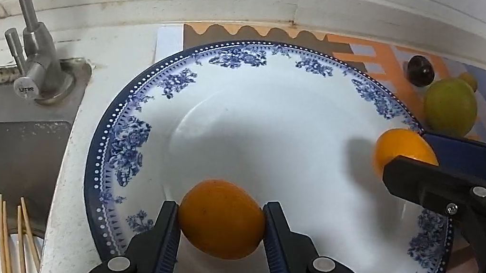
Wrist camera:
Leaving out the nearer of the tap at <43, 81> and the yellow fruit at <220, 219> to the camera, is the tap at <43, 81> the one left?
a. no
b. yes
b
Imagine walking toward the camera from a point far beyond both objects along its line of sight. Which would you reach first, the yellow fruit at <220, 219> or the tap at <43, 81>?
a. the tap
b. the yellow fruit
a
